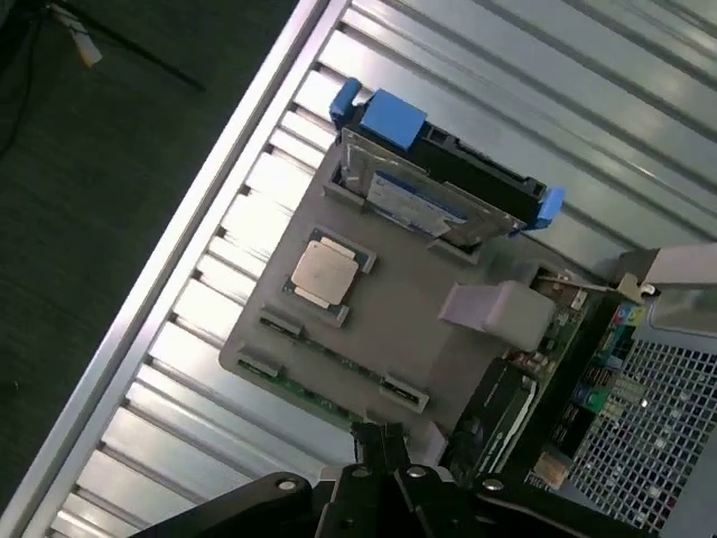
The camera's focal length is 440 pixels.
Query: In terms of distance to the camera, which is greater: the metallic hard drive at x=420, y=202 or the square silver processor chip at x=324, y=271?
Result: the square silver processor chip
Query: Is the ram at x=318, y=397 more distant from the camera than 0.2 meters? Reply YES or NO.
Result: YES
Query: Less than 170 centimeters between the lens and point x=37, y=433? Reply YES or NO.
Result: YES
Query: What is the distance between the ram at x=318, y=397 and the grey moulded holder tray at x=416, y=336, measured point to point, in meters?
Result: 0.091 meters
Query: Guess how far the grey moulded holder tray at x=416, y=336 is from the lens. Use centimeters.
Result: 35.5 centimeters
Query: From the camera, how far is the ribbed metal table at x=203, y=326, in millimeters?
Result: 360 millimeters
